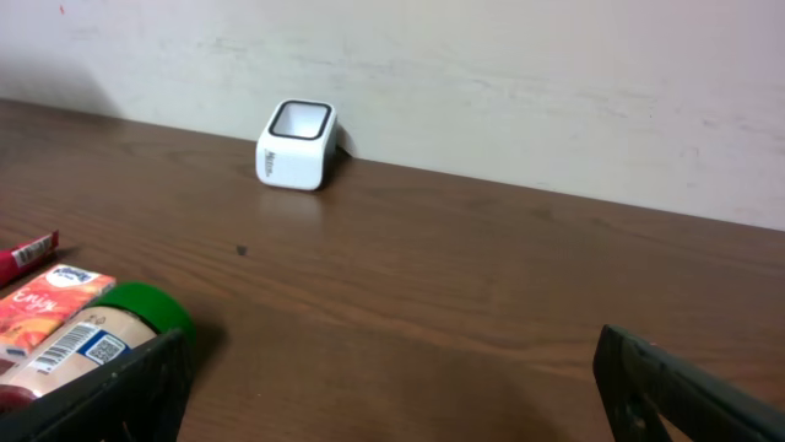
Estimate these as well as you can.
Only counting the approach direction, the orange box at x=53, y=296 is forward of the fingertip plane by 16 cm.
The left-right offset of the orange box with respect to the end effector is 25 cm to the left.
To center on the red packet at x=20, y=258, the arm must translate left.
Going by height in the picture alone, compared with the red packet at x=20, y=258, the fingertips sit lower.
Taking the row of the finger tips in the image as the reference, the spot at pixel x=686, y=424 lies below it.
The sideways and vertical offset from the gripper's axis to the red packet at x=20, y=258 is 31 cm to the left and 10 cm down.
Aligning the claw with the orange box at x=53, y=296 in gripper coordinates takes 25 cm to the left and 10 cm down.
